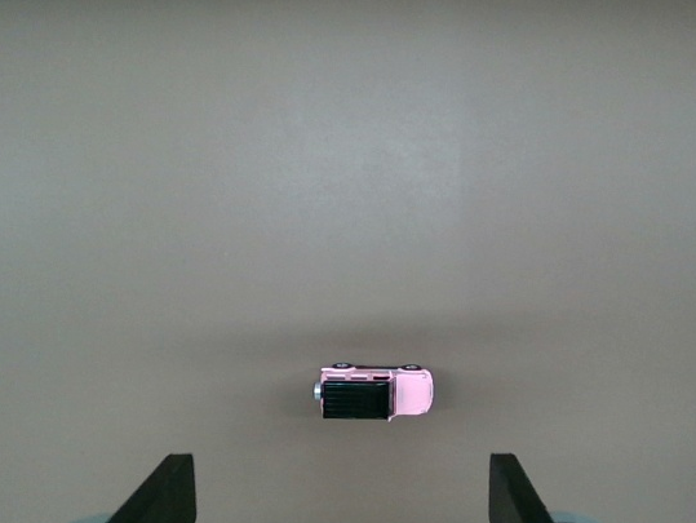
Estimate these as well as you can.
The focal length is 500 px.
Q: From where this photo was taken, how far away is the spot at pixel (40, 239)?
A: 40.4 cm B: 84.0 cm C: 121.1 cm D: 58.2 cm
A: D
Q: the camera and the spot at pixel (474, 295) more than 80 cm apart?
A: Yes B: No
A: B
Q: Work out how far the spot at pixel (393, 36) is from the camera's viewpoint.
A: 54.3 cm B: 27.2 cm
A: A
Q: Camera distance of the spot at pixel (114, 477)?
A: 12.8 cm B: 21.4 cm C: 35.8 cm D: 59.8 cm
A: D
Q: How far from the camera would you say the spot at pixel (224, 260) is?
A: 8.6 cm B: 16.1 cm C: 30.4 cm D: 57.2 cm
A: D
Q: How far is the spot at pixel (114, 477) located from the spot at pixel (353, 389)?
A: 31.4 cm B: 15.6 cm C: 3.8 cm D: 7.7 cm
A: A
